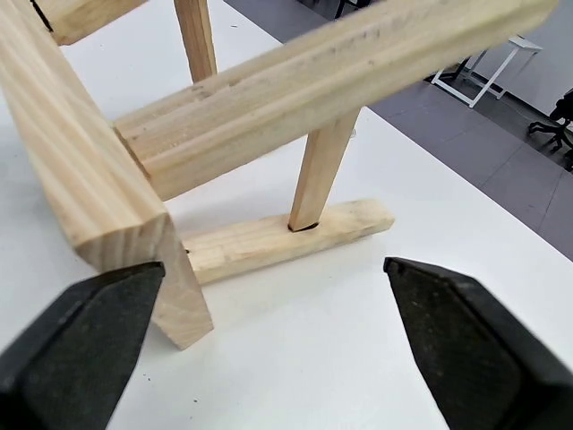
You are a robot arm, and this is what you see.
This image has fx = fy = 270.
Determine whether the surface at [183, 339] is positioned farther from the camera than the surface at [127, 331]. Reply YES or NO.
YES.
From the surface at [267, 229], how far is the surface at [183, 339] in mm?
105 mm.
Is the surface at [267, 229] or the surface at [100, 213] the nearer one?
The surface at [100, 213].
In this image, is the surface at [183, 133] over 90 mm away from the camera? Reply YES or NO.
YES.
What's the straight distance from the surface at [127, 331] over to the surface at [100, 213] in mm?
36 mm.
